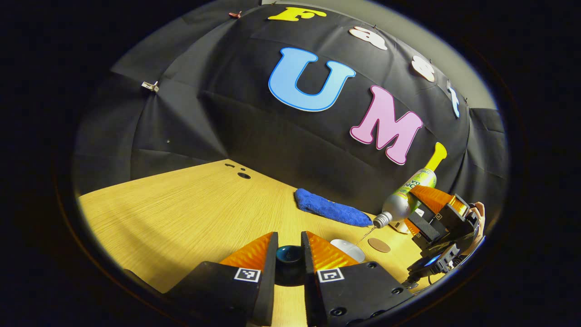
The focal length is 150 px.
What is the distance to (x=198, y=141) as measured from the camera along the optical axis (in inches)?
21.15

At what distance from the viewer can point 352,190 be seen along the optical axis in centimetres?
64.2

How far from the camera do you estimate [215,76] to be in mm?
449

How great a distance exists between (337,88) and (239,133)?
46.5 cm

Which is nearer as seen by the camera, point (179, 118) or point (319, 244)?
point (319, 244)

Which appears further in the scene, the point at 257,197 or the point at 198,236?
the point at 257,197

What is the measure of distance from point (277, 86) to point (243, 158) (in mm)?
380

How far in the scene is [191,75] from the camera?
0.394 meters

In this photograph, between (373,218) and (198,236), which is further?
(373,218)

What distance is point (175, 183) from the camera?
251 mm

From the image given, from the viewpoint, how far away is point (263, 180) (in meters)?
0.593

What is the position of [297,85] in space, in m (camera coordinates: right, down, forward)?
(0.027, -0.378, 0.493)

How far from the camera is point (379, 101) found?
0.489m

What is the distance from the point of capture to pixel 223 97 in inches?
19.69

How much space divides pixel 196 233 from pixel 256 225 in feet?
0.402

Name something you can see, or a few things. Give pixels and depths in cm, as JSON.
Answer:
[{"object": "round brown coaster", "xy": [378, 245], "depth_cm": 32.2}, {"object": "blue cloth", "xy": [331, 209], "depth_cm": 47.5}, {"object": "dark teacup lid", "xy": [289, 258], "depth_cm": 10.0}, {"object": "desk", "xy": [182, 213], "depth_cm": 18.2}]

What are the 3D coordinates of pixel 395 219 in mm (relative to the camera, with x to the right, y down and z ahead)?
(192, 105, 199)

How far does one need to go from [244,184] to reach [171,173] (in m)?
0.243
